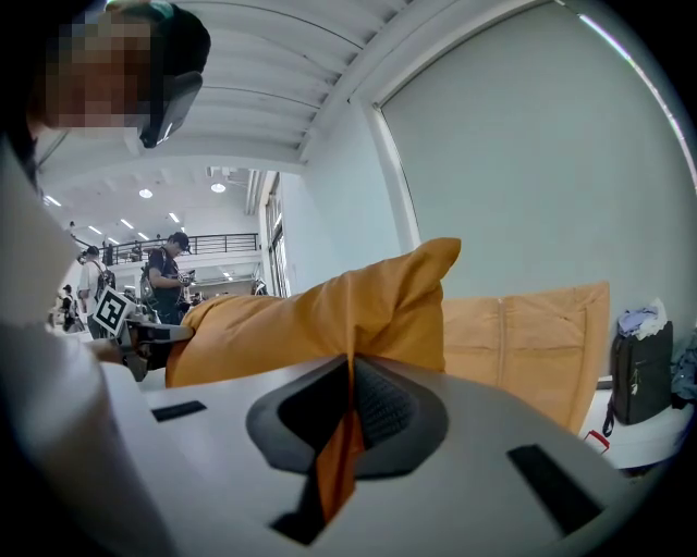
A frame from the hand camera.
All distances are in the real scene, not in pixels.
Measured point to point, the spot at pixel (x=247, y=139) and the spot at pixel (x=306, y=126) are 0.72 meters apart.
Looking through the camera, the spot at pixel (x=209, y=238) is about 5.39 meters away.
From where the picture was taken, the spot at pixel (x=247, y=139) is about 1.44 meters away.
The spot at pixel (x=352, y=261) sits 1.26 meters from the camera.
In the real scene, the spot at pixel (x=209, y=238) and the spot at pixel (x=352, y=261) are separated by 7.08 meters, point to point.
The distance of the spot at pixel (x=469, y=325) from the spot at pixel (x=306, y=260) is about 1.85 meters.
